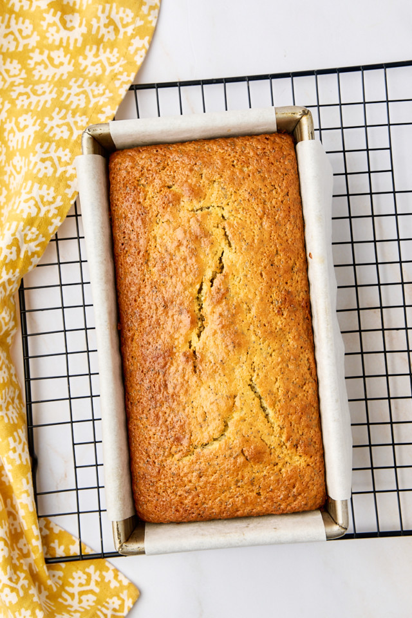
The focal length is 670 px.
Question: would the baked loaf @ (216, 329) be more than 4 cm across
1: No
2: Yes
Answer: 2

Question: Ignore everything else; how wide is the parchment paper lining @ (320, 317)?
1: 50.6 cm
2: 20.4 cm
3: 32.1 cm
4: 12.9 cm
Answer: 4

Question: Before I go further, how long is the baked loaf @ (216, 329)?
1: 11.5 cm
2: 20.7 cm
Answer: 2

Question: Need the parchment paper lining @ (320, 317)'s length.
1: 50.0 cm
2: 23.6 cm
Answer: 2

